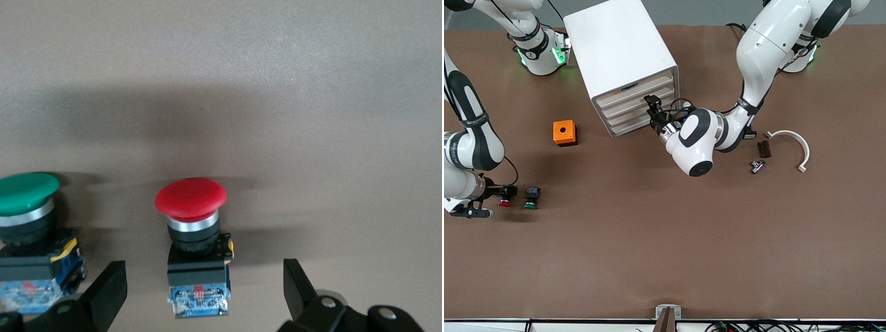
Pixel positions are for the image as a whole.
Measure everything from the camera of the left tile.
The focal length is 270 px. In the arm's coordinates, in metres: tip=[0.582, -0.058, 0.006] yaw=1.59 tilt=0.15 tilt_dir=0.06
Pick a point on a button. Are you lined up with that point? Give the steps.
Button: pixel (192, 207)
Spot straight below the gripper: (204, 264)
Error right in the image ~ -0.005 m
Error up in the image ~ 0.043 m
Image right, in the arm's axes = (cos(yaw), sin(yaw)) = (cos(1.59), sin(1.59)) = (-0.019, 1.000)
Image up, in the arm's axes = (-sin(yaw), cos(yaw)) = (-1.000, -0.019)
Move = error right * image right + error up * image up = -0.005 * (-0.019, 1.000) + 0.043 * (-1.000, -0.019) = (-0.043, -0.006) m
Goal = tip + move = (0.582, -0.058) + (-0.043, -0.006) = (0.539, -0.064) m
Distance to move = sqrt((-0.043)**2 + (-0.006)**2) = 0.043 m
Lined up (within 0.02 m)? 0.043 >= 0.02, so no
